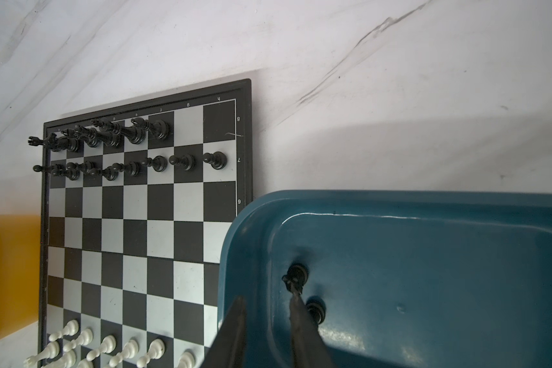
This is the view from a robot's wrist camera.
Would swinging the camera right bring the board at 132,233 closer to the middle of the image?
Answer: no
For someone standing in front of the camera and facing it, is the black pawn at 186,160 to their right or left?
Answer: right
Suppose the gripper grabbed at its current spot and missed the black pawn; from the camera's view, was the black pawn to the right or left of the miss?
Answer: left
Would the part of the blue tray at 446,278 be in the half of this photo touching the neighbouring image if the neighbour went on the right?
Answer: yes
